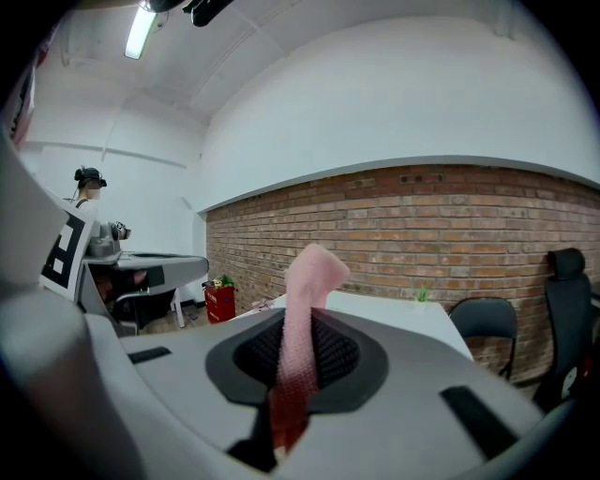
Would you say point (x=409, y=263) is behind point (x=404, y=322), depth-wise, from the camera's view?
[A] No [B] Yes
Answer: [B] Yes
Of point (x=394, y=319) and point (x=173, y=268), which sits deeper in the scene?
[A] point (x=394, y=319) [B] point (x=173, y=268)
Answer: [A] point (x=394, y=319)
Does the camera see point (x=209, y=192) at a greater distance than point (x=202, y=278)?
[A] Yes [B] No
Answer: [B] No
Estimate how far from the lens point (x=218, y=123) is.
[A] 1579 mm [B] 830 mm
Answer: [A] 1579 mm
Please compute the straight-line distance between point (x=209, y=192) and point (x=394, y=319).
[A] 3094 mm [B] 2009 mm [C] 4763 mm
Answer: [B] 2009 mm
